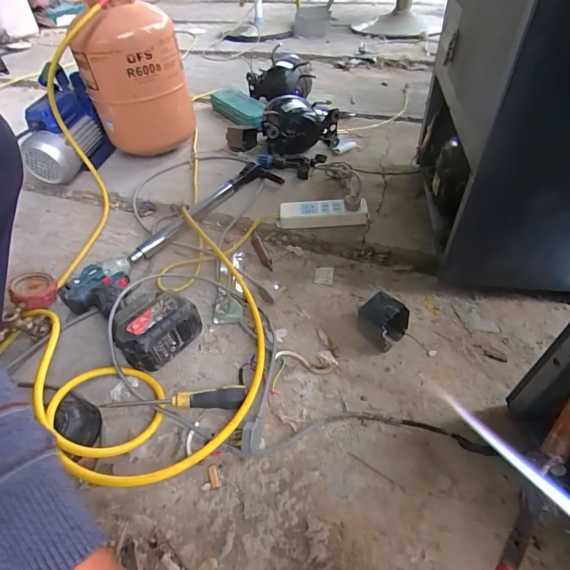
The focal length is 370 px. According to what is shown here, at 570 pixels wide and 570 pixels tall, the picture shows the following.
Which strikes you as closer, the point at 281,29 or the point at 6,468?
the point at 6,468

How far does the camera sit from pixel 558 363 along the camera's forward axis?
1.260 ft

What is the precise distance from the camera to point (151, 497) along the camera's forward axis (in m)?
0.462

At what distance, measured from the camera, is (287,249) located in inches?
29.67

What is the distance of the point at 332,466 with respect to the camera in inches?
18.44

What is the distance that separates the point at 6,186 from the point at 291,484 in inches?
18.93

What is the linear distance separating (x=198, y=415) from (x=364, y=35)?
1941 mm

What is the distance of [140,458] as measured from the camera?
49.2 cm

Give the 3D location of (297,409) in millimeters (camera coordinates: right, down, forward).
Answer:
(18, 179, 527)

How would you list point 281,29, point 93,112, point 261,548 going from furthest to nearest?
point 281,29 → point 93,112 → point 261,548

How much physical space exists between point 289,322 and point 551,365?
1.197 feet

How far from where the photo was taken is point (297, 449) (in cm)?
49.1

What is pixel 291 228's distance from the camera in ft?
2.554

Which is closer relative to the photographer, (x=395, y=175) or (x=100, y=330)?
(x=100, y=330)

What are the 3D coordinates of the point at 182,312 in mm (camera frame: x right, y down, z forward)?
(-157, 42, 562)

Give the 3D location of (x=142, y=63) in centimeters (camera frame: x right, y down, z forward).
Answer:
(-31.9, -49.6, 81.7)

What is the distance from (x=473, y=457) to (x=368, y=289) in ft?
1.012

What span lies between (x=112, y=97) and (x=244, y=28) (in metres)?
1.406

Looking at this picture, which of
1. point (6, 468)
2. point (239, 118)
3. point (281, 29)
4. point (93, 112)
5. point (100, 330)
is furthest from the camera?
point (281, 29)

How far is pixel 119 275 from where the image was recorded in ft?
2.237

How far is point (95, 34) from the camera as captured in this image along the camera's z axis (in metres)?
0.776

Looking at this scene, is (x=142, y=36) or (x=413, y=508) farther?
(x=142, y=36)

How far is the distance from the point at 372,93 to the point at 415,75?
246 millimetres
